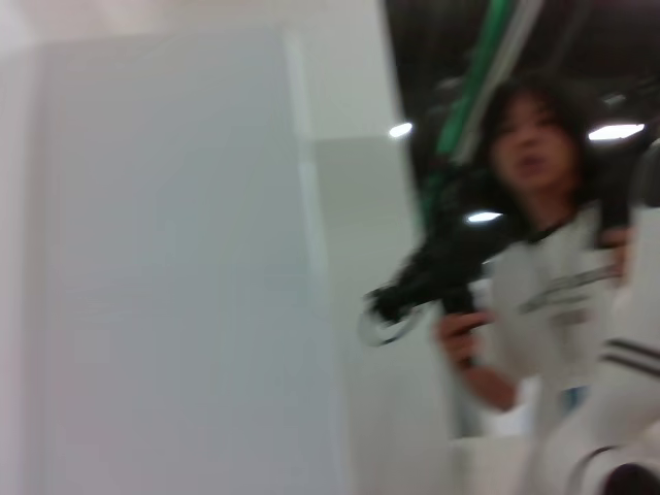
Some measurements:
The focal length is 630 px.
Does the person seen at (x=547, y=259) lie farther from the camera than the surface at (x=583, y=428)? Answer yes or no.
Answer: yes
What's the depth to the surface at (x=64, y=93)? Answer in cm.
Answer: approximately 91.5 cm
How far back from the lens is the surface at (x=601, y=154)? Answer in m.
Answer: approximately 1.109 m
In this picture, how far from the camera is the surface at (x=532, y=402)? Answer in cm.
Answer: approximately 110.2 cm
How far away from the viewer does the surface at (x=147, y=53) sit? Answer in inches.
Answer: approximately 36.8 in
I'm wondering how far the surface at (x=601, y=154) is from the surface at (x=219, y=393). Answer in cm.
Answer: approximately 77.9 cm
